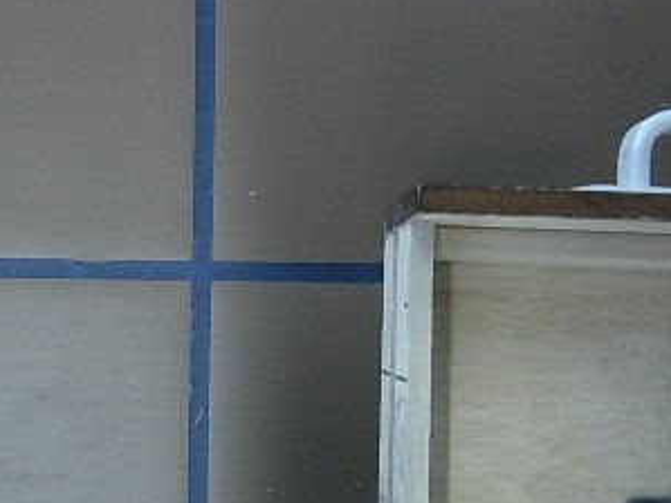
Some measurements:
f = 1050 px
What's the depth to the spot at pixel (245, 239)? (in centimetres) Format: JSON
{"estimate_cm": 51.4}
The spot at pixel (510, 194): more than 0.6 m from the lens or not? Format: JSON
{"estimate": false}
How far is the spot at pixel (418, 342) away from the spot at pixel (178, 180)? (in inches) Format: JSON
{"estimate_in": 7.3}
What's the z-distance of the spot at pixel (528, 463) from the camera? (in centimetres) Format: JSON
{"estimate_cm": 41.4}
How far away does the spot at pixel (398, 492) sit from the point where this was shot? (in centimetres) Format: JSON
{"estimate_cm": 38.2}
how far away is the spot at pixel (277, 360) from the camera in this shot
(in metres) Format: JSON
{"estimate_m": 0.519}
